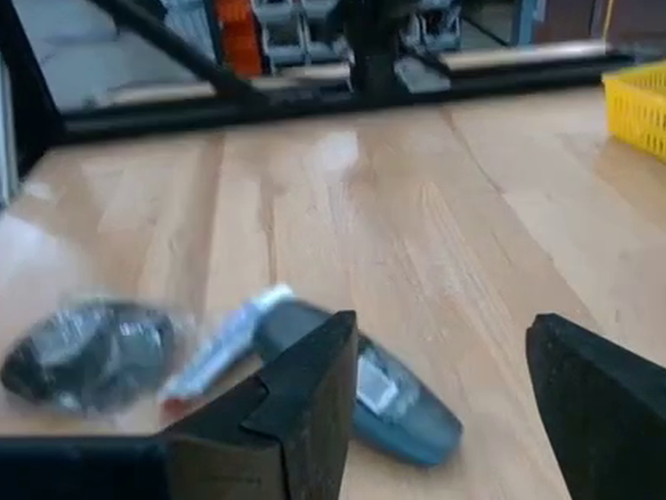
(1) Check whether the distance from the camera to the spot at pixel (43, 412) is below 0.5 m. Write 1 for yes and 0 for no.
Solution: 1
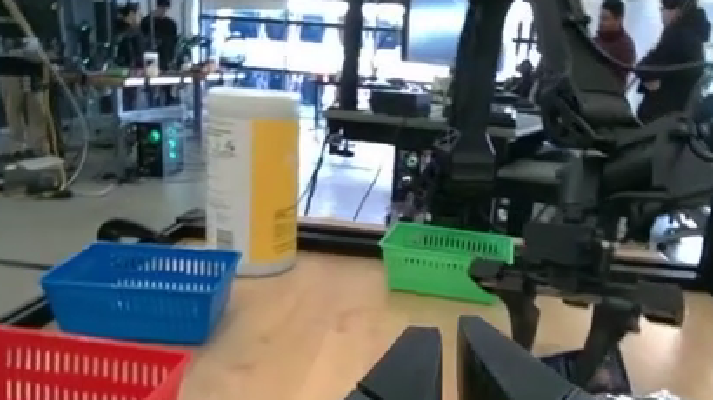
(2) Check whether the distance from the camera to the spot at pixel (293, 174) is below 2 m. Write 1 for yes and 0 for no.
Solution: 1
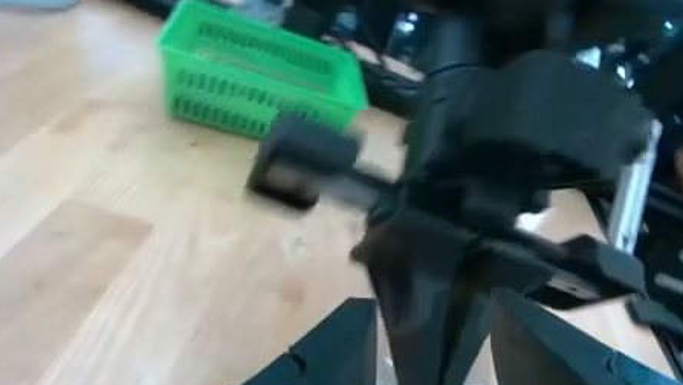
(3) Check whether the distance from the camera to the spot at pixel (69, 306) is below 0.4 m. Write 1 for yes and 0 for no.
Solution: 1
